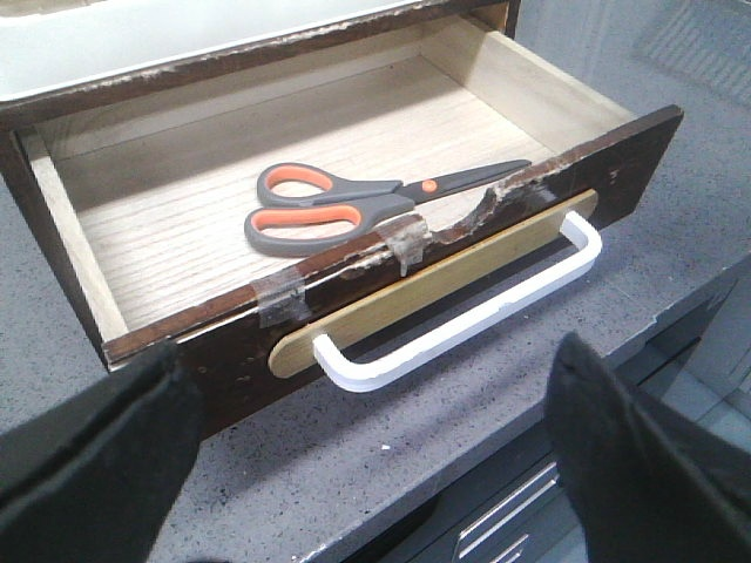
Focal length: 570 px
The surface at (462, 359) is 0.0cm above the work surface.
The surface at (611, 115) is 16.0cm above the work surface.
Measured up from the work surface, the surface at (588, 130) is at 14.4cm.
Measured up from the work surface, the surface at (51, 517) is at 28.0cm.
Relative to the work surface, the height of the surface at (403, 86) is 12.4cm.
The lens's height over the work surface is 35.0cm.
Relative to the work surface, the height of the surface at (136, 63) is 21.1cm.
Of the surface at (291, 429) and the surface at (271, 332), the surface at (271, 332) is higher.
